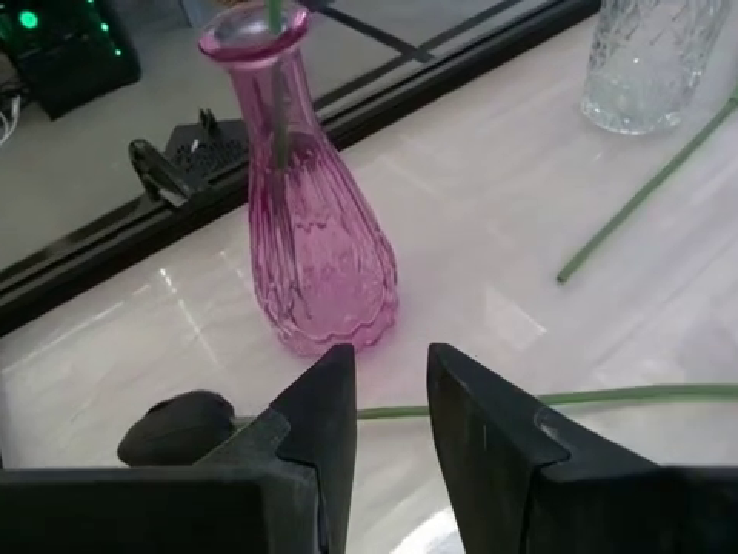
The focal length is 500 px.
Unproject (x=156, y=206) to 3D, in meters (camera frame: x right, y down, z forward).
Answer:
(-0.137, -0.045, 0.313)

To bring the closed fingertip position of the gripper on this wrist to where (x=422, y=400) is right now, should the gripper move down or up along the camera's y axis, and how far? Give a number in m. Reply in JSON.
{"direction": "down", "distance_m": 0.037}

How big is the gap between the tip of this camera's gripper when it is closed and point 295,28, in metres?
0.101

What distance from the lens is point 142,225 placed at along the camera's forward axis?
0.305 m

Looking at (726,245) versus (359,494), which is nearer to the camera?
(359,494)

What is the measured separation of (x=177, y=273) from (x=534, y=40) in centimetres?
33.8

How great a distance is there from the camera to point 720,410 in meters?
0.211

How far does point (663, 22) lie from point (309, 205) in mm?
225

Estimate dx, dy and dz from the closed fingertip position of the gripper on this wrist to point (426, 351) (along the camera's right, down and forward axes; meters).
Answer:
(0.023, 0.017, 0.137)

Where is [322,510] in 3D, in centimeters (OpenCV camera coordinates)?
(-0.6, 3.0, 6.4)

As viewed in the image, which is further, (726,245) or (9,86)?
(9,86)

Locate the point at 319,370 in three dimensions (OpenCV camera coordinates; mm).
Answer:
(-9, 17, 91)

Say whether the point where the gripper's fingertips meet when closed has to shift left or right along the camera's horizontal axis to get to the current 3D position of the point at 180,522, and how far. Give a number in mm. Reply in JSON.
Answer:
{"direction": "left", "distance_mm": 19}

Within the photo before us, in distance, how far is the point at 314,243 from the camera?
0.197 metres

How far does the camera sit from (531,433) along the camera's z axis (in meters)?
0.068

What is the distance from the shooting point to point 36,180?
5.936 ft

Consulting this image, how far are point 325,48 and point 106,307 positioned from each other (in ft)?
7.383

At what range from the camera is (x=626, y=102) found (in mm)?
311

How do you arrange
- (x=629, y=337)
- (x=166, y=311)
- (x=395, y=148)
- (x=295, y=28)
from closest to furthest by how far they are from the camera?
(x=295, y=28) → (x=629, y=337) → (x=166, y=311) → (x=395, y=148)

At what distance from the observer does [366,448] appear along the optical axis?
0.218 metres

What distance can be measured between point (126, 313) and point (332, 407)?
0.820 feet

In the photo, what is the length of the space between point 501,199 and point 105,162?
1.909m

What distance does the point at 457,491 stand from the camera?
87 mm

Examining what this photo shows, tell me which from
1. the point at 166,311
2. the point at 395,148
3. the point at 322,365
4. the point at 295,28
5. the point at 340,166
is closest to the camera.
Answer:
the point at 322,365

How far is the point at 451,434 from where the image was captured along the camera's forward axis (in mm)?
89

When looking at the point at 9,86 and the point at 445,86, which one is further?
the point at 9,86
